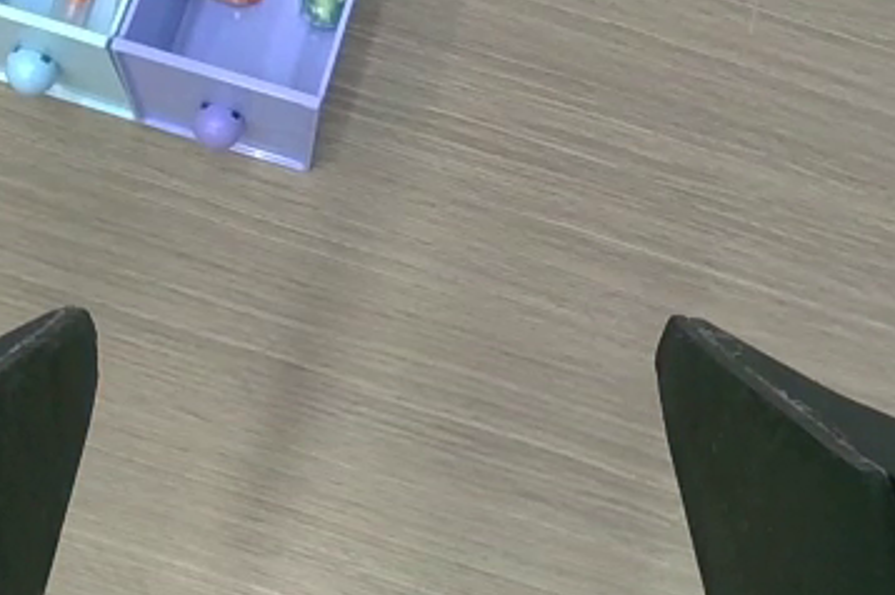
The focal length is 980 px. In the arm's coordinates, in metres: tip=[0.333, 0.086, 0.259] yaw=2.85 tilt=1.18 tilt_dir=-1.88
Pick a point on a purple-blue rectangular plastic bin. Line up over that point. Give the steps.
Purple-blue rectangular plastic bin: pixel (221, 73)
Where the gripper would land: (341, 457)
Offset right in the image ≈ -0.046 m
Offset up in the image ≈ 0.121 m
Image right, in the arm's axes = (cos(yaw), sin(yaw)) = (cos(2.85), sin(2.85)) = (-0.958, 0.287)
Image up, in the arm's axes = (-sin(yaw), cos(yaw)) = (-0.287, -0.958)
Move = offset right × image right + offset up × image up = -0.046 × (-0.958, 0.287) + 0.121 × (-0.287, -0.958) = (0.009, -0.129) m
New position = tip + move = (0.333, 0.086) + (0.009, -0.129) = (0.342, -0.043) m
Distance to move = √(0.009² + (-0.129)²) = 0.129 m
Lined up before the move (within 0.02 m)? 0.129 ≥ 0.02, so no
